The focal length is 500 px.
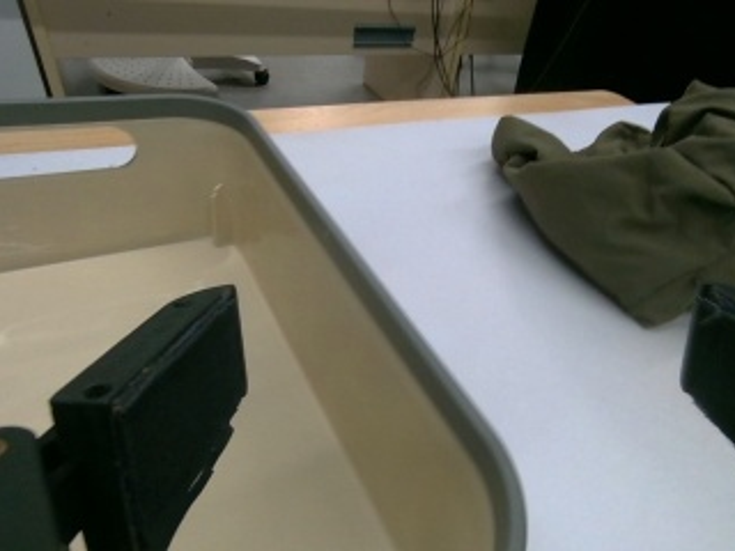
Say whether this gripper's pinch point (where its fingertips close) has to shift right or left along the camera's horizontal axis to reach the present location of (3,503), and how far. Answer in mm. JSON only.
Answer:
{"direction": "left", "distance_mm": 56}

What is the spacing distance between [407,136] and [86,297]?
0.310 meters

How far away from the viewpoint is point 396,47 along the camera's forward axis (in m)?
1.606

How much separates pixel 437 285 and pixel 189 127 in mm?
169

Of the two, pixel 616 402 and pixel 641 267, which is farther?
pixel 641 267

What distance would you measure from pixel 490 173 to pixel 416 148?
72mm

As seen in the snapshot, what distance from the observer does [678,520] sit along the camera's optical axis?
21.1 cm

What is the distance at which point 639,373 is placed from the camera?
0.910 feet

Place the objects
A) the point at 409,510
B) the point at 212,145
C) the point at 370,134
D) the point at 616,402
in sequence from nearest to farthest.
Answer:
the point at 409,510
the point at 616,402
the point at 212,145
the point at 370,134

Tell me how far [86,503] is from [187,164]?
246mm

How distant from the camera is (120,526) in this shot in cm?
6.4

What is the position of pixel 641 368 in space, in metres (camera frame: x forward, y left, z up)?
(0.279, -0.162, -0.055)

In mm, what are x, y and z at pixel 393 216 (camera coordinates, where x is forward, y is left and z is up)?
(369, -20, 43)

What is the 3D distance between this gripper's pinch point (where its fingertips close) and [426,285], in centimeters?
20.3

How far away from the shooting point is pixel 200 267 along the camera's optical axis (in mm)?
297

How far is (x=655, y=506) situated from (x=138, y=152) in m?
0.308

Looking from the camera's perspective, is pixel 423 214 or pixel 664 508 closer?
pixel 664 508

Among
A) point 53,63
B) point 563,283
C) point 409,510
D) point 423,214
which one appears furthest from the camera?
point 53,63

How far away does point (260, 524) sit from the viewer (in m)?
0.195

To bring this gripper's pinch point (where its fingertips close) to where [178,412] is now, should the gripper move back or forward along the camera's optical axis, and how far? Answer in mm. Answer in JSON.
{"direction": "back", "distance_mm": 40}

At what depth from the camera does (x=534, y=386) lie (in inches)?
10.31

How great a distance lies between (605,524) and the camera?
20.7cm

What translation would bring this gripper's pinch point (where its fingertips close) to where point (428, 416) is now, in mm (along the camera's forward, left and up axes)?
(40, 0, -36)

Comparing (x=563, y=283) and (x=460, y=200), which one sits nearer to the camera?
(x=563, y=283)

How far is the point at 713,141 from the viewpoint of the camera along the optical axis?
0.867ft

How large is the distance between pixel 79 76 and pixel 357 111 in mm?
1662

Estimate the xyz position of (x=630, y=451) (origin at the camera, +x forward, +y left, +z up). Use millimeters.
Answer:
(237, -131, -88)
